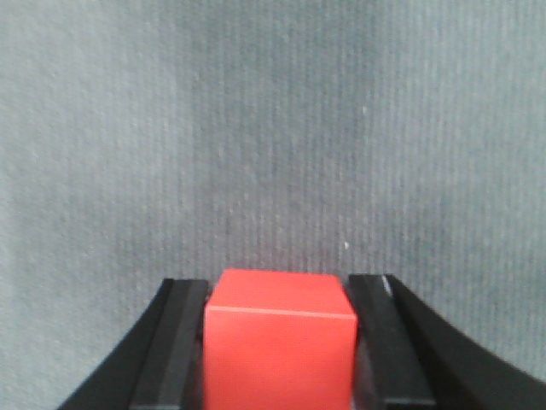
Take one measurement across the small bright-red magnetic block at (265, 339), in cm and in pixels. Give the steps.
True size: about 3.4 cm
Edge pixels: (204, 339), (355, 339)
Size in pixels = 355 - 204 = 151 px
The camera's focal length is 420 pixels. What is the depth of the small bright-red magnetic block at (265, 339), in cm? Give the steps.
Depth = focal length * true size / size in pixels = 420 * 3.4 / 151 = 9.5 cm
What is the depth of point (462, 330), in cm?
12.9
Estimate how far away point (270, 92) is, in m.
0.123
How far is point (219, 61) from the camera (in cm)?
12.3
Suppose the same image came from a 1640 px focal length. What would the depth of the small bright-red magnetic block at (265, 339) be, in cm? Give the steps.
Depth = focal length * true size / size in pixels = 1640 * 3.4 / 151 = 36.9 cm
